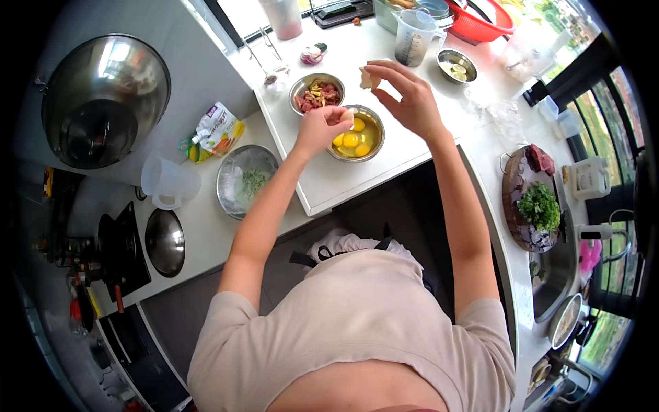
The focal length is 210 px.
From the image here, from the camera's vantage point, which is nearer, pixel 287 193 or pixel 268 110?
pixel 287 193

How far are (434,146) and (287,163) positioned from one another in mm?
234

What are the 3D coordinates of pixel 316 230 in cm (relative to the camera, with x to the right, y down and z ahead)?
(-8.2, 15.2, 126.5)

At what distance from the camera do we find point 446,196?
0.978 feet

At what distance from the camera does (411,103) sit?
0.774 feet

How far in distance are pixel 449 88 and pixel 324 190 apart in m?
0.507

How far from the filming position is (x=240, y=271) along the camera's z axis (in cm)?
29.4

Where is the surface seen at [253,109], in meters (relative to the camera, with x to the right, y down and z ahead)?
(-0.260, -0.326, 0.632)

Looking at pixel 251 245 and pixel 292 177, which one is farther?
pixel 292 177

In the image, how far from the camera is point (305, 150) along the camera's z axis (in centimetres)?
34.3

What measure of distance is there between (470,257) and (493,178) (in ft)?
1.132

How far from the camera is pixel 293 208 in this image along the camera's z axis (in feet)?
1.990

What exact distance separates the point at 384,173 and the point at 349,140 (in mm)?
118

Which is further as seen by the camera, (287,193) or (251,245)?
(287,193)

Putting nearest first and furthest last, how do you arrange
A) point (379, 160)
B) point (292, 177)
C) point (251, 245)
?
point (251, 245) < point (292, 177) < point (379, 160)

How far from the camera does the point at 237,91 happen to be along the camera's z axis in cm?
52.3

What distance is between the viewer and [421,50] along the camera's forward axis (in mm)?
431

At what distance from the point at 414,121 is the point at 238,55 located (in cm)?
70.3

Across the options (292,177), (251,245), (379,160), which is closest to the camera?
(251,245)

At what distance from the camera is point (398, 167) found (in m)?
0.501

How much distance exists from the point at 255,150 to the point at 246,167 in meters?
0.071

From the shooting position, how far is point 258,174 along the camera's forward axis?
601 mm

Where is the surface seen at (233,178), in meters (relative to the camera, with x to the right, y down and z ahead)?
(-0.294, -0.081, 0.590)
